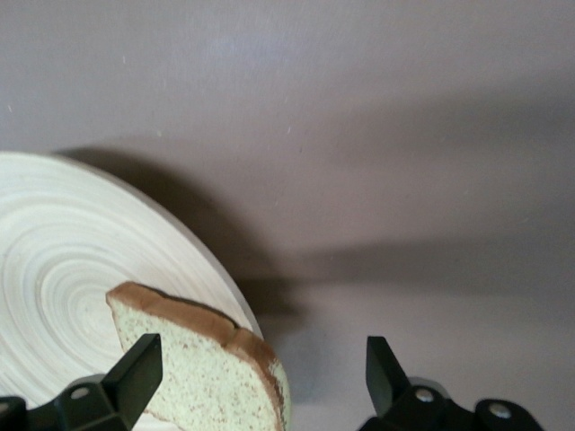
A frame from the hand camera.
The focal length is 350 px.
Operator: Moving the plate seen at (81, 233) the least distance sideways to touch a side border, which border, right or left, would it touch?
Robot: left
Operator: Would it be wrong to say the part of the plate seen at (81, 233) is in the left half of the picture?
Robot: no
